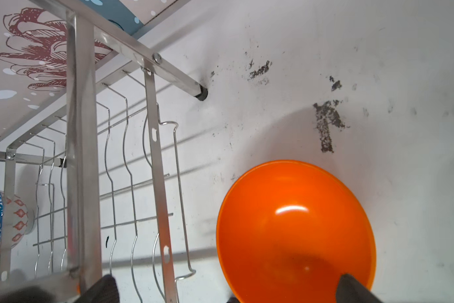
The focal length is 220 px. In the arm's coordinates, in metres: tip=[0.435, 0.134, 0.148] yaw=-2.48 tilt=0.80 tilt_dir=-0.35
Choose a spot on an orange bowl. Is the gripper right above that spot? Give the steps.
Orange bowl: at (295, 231)
Spot straight below the gripper: (289, 241)
Offset right in the image ≈ 0.007 m
Offset up in the image ≈ 0.009 m
Image right, in the arm's axes = (cos(yaw), sin(yaw)) = (cos(-2.48), sin(-2.48)) = (-0.789, -0.614)
Image up, in the arm's axes = (-sin(yaw), cos(yaw)) = (0.614, -0.789)
Move = offset right · image right + offset up · image up = 0.007 · (-0.789, -0.614) + 0.009 · (0.614, -0.789) = (0.000, -0.011) m
New position = tip + move = (0.435, 0.134) + (0.000, -0.011) = (0.435, 0.123) m
Distance to move = √(0.000² + (-0.011)²) = 0.011 m
Lined up (within 0.02 m)? 0.011 < 0.02, so yes
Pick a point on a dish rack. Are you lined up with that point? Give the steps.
Dish rack: at (80, 135)
Spot straight below the gripper: (289, 241)
Offset right in the image ≈ -0.083 m
Offset up in the image ≈ 0.068 m
Image right, in the arm's axes = (cos(yaw), sin(yaw)) = (cos(-2.48), sin(-2.48)) = (-0.789, -0.614)
Image up, in the arm's axes = (-sin(yaw), cos(yaw)) = (0.614, -0.789)
Move = offset right · image right + offset up · image up = -0.083 · (-0.789, -0.614) + 0.068 · (0.614, -0.789) = (0.107, -0.003) m
New position = tip + move = (0.435, 0.134) + (0.107, -0.003) = (0.542, 0.131) m
Distance to move = √(0.107² + (-0.003)²) = 0.107 m
Lined up (within 0.02 m)? 0.107 ≥ 0.02, so no
